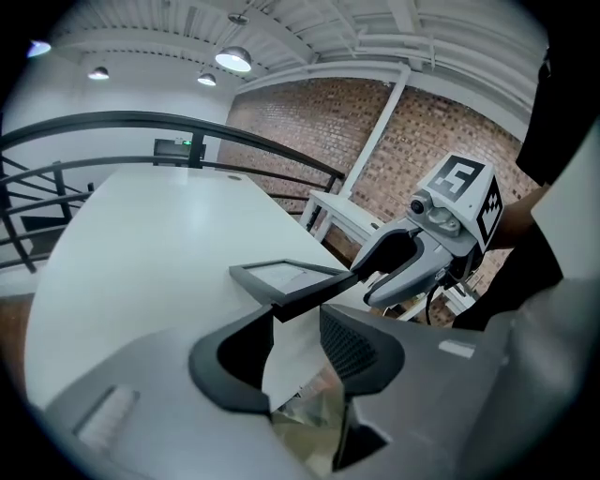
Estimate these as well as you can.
If I'm looking through this camera, how far away is the spot at pixel <352, 229>? 89.1 cm
How much distance separates the camera from the spot at pixel <294, 240>? 37.2 cm
Which is closer: the spot at pixel <306, 129>, the spot at pixel <303, 366>? The spot at pixel <303, 366>
Camera-to-spot at pixel <212, 278> range? 18.8 cm
please estimate depth for the spot at pixel <425, 203> 11.1 cm
Give the 3D distance separating the spot at pixel <306, 129> and the spot at pixel <352, 229>. 199.1 cm
How far from the spot at pixel <425, 203> is the spot at pixel <212, 278>? 28.4 cm
